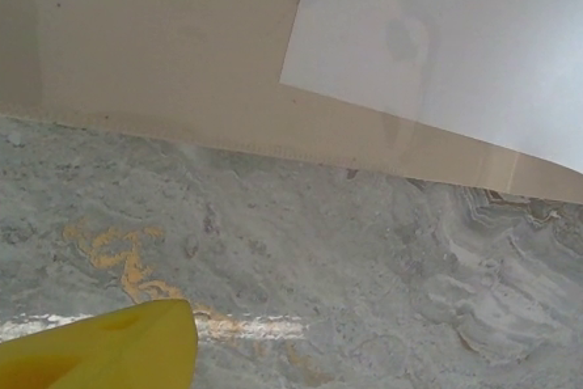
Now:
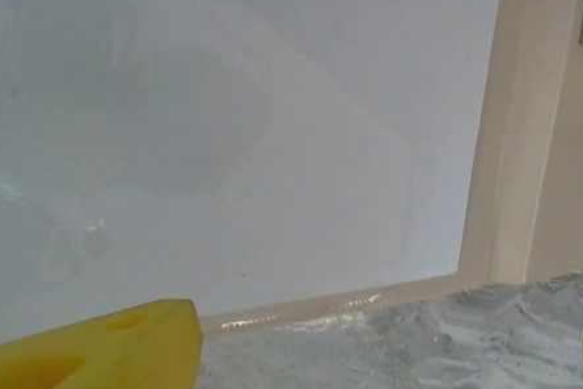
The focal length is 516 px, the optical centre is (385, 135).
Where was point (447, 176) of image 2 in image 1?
[467, 106]
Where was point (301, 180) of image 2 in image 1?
[360, 87]
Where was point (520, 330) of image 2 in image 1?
[509, 262]
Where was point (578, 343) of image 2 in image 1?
[551, 283]
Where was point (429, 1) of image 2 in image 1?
out of view
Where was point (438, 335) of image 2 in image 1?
[447, 254]
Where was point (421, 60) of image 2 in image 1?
[456, 0]
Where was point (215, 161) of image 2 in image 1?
[297, 56]
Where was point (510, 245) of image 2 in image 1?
[508, 179]
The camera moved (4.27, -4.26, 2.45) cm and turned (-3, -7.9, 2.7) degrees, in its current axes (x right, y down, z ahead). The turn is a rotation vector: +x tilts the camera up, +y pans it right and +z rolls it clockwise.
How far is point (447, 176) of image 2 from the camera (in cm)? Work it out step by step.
Same point in image 1: (467, 106)
Lens distortion: small
Corrected for the turn = (467, 106) rotated by (3, 7.9, -2.7) degrees = (540, 72)
Disparity in y = 72 − 176 = -104 px
Pixels from centre = 72 − 135 = -63 px
Depth = (focal length × move down − pixels from centre × move ahead) / disparity = (516 × (-4.26) − (-63) × 2.45) / (-104) = (-2198.16 − (-154.35)) / (-104) = -2043.81 / (-104) = 19.7 cm
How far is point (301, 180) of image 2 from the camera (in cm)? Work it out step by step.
Same point in image 1: (360, 87)
Lens distortion: small
Corrected for the turn = (360, 87) rotated by (3, 7.9, -2.7) degrees = (428, 59)
Disparity in x = 428 − 301 = 127 px
Pixels from centre = 428 − 385 = 43 px
Depth = (focal length × move right − pixels from centre × move ahead) / disparity = (516 × 4.27 − 43 × 2.45) / 127 = (2203.32 − 105.35) / 127 = 2097.97 / 127 = 16.5 cm
